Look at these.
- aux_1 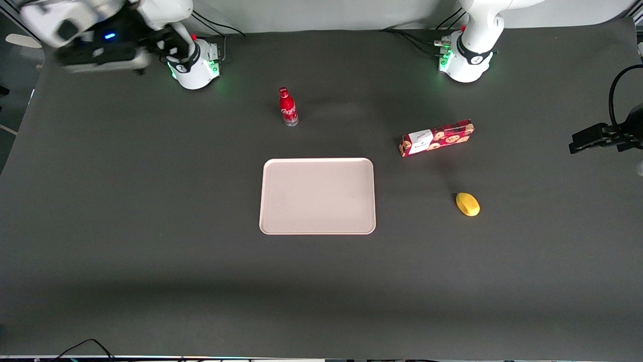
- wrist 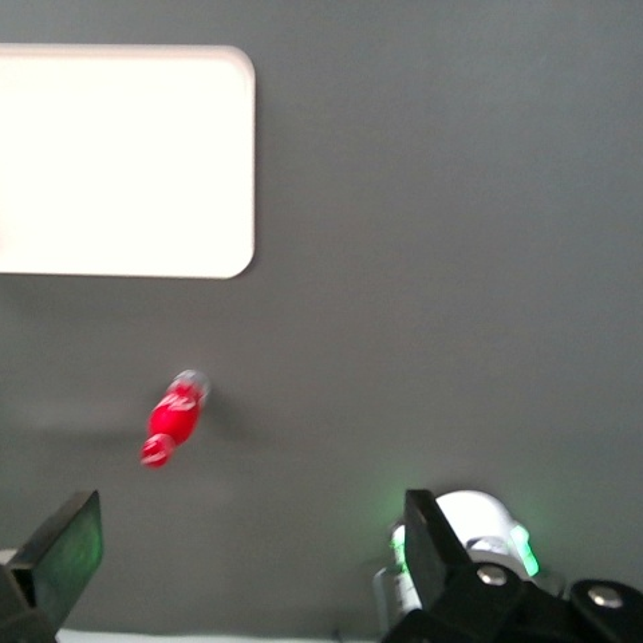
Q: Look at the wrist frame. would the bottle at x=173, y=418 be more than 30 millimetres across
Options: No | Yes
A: Yes
